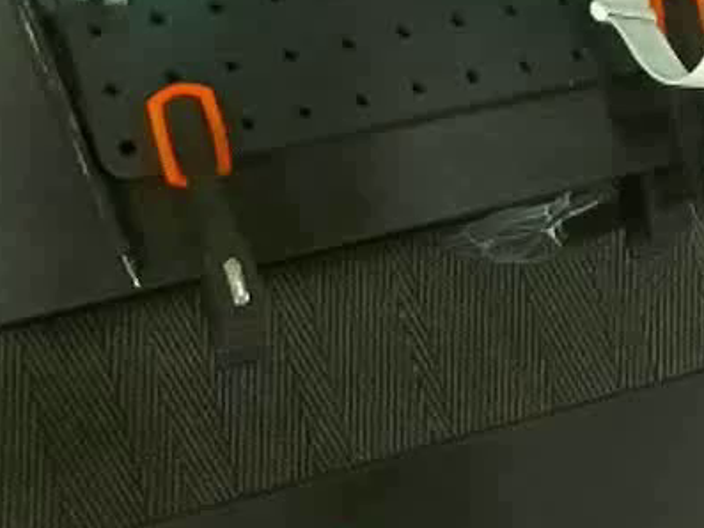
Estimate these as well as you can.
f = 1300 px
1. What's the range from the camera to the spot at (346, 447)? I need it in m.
Its depth is about 1.383 m.
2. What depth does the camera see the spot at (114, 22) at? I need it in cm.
Roughly 58.2 cm from the viewpoint.
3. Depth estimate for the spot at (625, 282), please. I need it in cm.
Roughly 141.5 cm from the viewpoint.
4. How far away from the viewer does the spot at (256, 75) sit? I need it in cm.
I'd say 58.7 cm.
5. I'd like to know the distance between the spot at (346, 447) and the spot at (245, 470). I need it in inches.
I get 4.3 in.
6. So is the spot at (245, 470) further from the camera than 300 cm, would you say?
no
